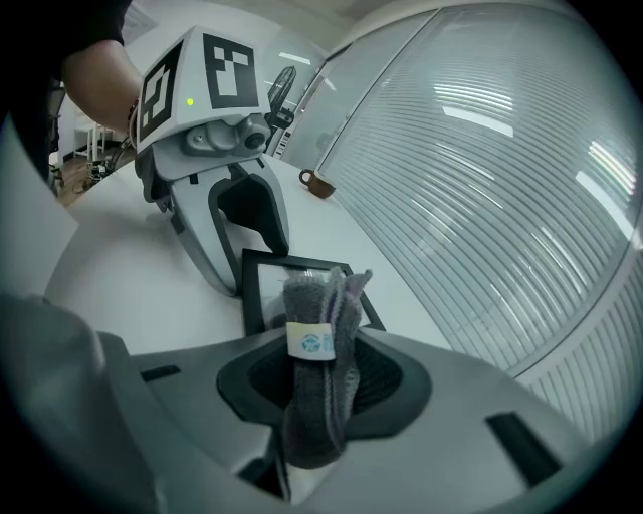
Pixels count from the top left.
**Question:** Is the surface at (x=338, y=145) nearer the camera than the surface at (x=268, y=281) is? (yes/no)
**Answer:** No.

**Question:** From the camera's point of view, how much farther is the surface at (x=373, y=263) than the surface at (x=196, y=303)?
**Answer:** Approximately 23.3 cm.

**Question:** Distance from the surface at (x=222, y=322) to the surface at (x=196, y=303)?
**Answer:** Approximately 2.7 cm.

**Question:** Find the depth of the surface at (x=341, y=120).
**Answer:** Approximately 68.8 cm.

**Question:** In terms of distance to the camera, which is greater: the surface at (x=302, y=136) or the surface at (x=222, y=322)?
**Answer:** The surface at (x=302, y=136).

